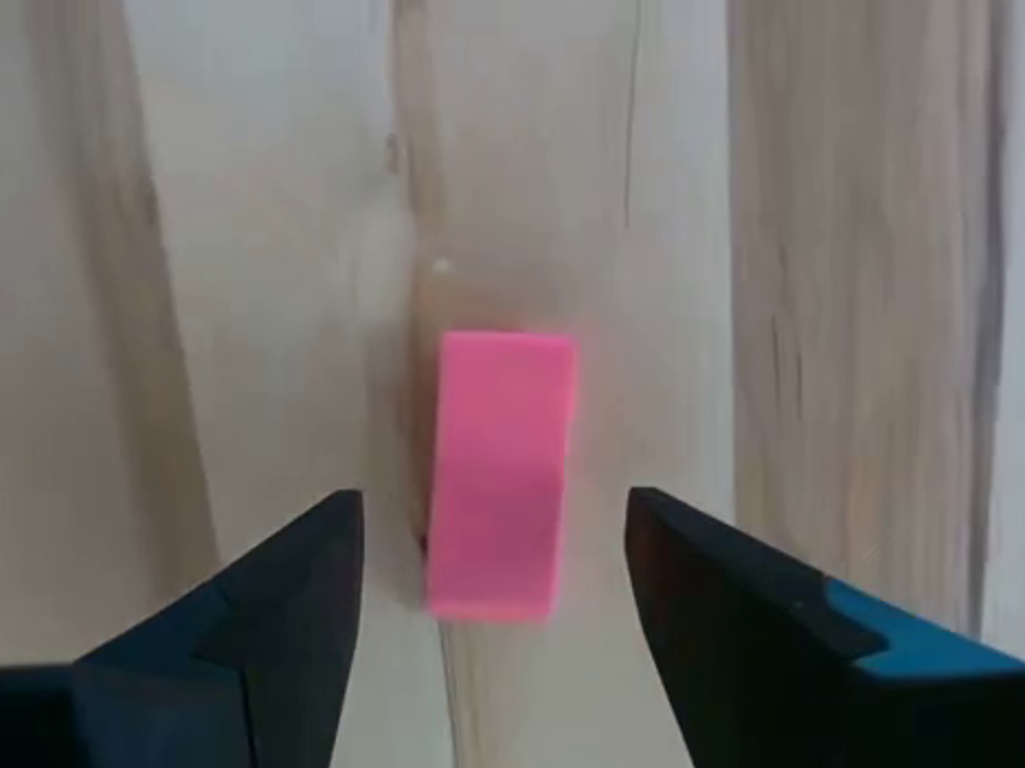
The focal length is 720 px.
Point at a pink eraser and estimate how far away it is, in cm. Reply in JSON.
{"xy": [503, 371], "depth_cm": 10.8}
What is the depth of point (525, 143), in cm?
10.7
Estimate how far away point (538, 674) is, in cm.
12.5
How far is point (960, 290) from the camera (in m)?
0.112
